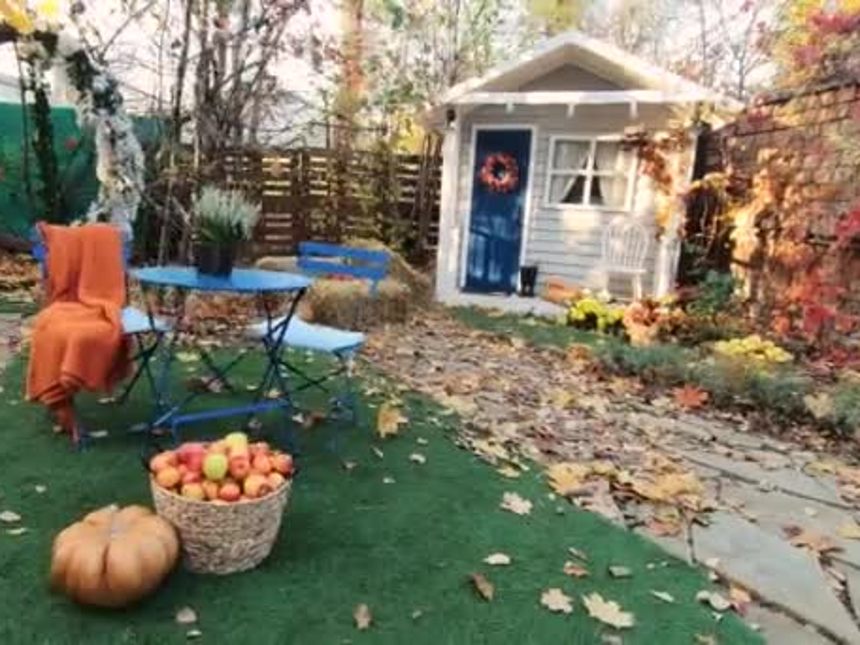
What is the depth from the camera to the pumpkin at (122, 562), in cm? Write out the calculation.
Edges: (50, 555), (179, 555)
Actual size across the view ~ 36.7 cm
Size in pixels = 179 - 50 = 129 px
Focal length ~ 720 px
Distance from the camera = focal length * actual size / size in pixels = 720 * 36.7 / 129 = 204.8 cm
